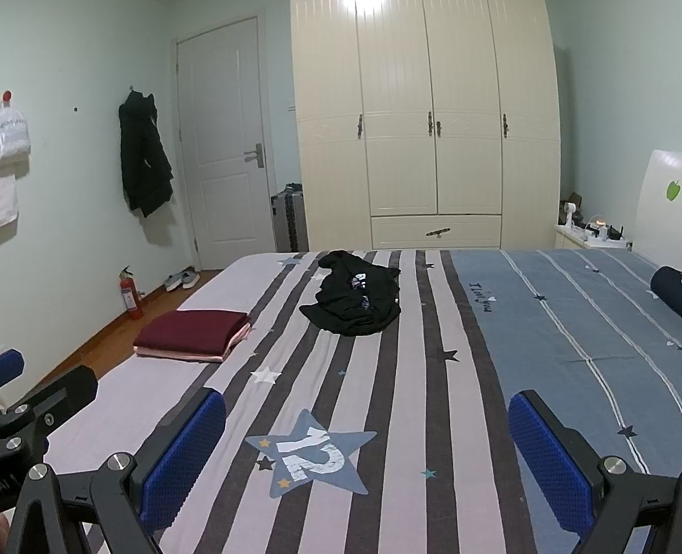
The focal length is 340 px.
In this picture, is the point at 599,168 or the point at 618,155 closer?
the point at 618,155

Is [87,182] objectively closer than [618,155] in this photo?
No

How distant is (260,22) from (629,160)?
2.60 metres

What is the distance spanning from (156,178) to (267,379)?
79.56 inches

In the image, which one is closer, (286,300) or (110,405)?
(110,405)

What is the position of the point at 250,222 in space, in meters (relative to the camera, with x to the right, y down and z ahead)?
(-0.706, -0.424, 2.558)

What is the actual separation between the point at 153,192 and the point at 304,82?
1.25 meters

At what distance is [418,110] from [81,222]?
2067mm

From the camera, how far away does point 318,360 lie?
27.76 inches

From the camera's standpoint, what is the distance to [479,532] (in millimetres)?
298

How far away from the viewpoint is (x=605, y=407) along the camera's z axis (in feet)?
1.43

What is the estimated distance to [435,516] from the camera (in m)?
0.34

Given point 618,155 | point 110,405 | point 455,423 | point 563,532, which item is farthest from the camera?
point 618,155

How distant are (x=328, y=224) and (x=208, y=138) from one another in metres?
1.33

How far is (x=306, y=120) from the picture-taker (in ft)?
5.77

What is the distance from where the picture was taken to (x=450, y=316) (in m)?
0.82

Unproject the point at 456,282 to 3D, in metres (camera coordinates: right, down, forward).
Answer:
(0.361, 0.014, 1.021)

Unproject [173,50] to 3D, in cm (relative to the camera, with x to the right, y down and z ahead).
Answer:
(-143.1, -190.0, 211.3)

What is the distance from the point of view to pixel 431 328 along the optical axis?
0.78 metres

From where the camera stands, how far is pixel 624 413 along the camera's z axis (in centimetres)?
40.8

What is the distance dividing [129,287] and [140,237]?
41.5cm

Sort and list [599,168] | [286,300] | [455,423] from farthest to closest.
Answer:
1. [599,168]
2. [286,300]
3. [455,423]

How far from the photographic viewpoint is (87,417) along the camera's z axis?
1.757 feet
